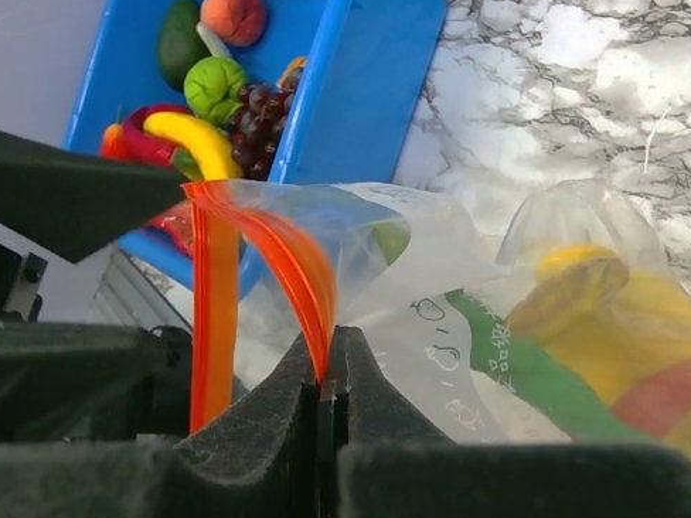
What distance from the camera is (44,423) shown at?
0.189 m

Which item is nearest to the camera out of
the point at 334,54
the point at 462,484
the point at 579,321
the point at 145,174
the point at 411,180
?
the point at 462,484

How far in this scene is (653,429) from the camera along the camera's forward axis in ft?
0.888

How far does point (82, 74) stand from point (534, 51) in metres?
0.507

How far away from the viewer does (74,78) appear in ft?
2.253

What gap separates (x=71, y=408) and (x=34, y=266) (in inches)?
3.46

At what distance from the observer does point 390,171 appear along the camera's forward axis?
0.476 meters

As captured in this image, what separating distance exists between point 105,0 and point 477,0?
43.0 cm

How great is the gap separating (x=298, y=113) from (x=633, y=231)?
0.676 feet

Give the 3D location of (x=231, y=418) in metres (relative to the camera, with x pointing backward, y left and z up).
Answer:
(-0.088, 0.016, -0.023)

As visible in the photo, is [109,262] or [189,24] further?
[109,262]

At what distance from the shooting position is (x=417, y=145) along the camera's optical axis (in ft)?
1.551

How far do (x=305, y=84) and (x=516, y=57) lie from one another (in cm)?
15.7

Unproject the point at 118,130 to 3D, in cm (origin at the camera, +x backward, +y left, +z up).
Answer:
(-63.7, 23.4, 13.2)

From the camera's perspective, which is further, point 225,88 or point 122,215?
point 225,88

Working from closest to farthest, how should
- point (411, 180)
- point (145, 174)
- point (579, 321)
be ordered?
point (145, 174) < point (579, 321) < point (411, 180)

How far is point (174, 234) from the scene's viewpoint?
0.484m

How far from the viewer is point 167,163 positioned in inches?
22.26

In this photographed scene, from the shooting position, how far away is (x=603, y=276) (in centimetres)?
29.7

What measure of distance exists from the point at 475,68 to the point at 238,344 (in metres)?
0.322

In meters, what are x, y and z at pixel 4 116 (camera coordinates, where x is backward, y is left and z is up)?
(-0.659, 0.363, 0.152)

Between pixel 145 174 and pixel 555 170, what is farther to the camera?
pixel 555 170

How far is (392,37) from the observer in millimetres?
429
